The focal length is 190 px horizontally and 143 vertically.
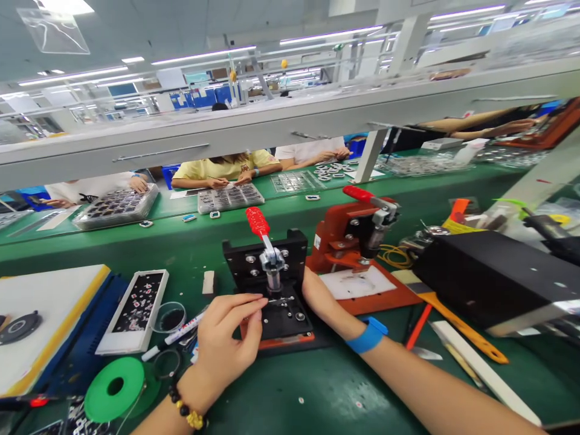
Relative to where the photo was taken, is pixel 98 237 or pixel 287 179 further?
pixel 287 179

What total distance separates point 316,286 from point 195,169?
0.97 meters

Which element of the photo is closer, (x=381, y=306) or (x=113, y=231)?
(x=381, y=306)

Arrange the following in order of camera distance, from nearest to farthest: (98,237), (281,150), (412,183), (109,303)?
(109,303) → (98,237) → (412,183) → (281,150)

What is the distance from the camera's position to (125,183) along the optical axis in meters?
0.91

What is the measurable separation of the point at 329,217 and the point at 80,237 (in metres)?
0.91

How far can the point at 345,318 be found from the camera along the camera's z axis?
12.44 inches

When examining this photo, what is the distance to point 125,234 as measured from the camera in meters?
0.59

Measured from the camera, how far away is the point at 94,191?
2.715 ft

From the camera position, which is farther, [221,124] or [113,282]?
[113,282]

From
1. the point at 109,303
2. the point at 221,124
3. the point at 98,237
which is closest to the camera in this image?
the point at 221,124

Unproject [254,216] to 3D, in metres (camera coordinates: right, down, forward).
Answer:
(-0.045, -0.001, 0.232)

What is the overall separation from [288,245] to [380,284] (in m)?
0.27

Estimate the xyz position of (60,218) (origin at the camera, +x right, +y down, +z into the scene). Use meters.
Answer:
(-1.107, 0.009, 0.651)

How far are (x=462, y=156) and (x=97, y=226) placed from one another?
160.8 cm

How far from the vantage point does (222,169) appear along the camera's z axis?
0.98 m

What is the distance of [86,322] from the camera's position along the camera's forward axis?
0.762 ft

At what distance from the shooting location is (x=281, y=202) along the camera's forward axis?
781 mm

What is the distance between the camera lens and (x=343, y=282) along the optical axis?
0.43 meters

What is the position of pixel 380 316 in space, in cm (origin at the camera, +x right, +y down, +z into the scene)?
(15.4, 23.8, 40.3)

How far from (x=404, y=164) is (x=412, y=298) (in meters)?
0.87

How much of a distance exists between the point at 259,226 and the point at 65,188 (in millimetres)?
1321

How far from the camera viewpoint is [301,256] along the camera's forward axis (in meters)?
0.28
